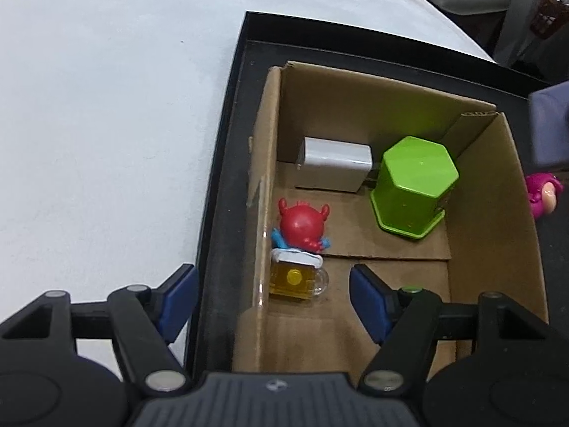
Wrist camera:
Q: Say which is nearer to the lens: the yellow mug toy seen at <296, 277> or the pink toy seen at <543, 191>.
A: yellow mug toy
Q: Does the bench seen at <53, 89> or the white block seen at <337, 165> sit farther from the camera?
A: bench
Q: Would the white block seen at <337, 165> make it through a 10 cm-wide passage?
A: yep
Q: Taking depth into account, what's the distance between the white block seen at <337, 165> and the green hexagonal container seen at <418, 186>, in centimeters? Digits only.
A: 5.5
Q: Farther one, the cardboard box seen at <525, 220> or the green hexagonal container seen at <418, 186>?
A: green hexagonal container
